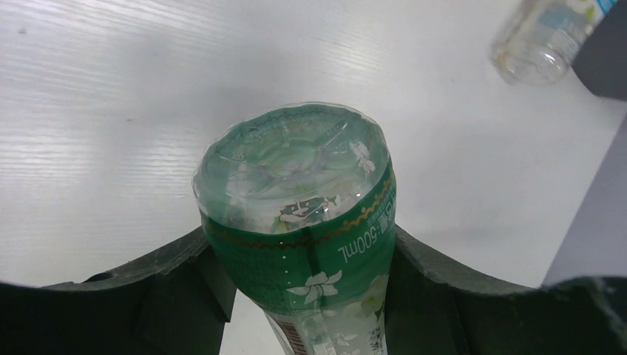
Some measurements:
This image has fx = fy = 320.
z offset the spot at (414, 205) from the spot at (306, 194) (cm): 28.7
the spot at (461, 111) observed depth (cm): 35.2
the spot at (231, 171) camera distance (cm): 10.0
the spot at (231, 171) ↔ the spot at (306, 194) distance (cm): 2.7
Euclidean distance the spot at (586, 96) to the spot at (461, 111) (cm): 24.3
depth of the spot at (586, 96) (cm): 44.6
